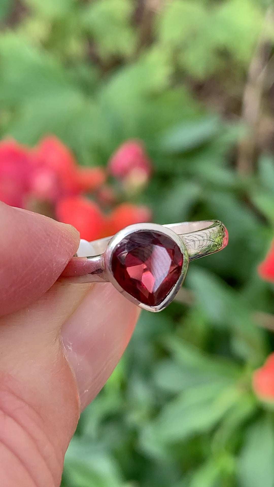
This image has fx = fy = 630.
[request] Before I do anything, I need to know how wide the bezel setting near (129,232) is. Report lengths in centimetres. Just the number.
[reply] 1.0
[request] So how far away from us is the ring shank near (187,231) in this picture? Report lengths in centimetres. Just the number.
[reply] 8.3
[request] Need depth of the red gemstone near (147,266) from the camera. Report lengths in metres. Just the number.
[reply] 0.074
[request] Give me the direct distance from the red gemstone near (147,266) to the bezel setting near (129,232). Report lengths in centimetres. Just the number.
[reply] 0.4
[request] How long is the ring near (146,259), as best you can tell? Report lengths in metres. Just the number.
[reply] 0.020
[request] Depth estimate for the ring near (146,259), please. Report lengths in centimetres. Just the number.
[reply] 7.4
